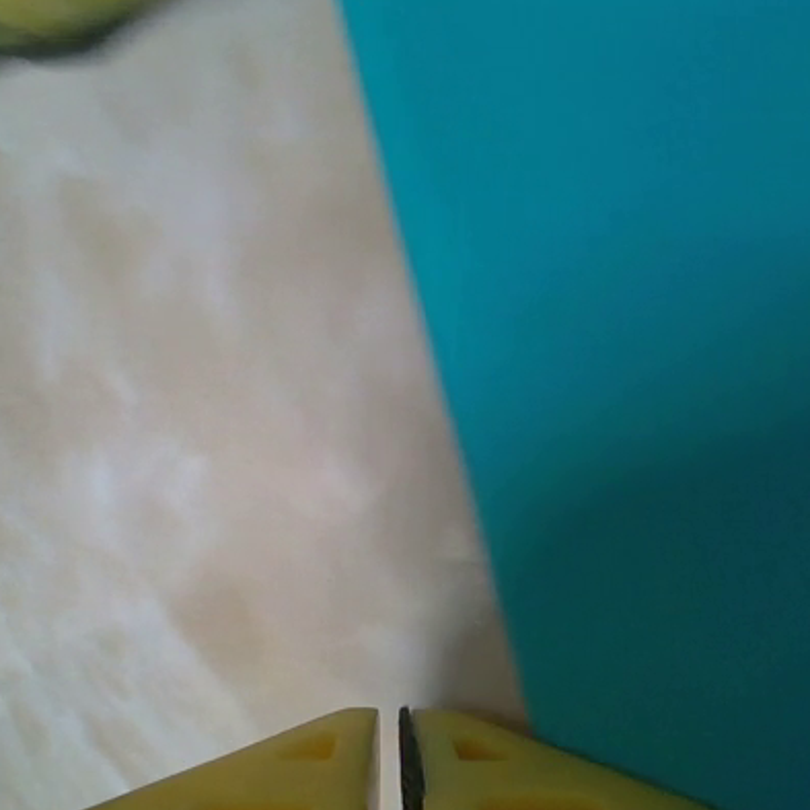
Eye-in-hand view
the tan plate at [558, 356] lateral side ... not in view
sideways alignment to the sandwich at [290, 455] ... no sandwich in view
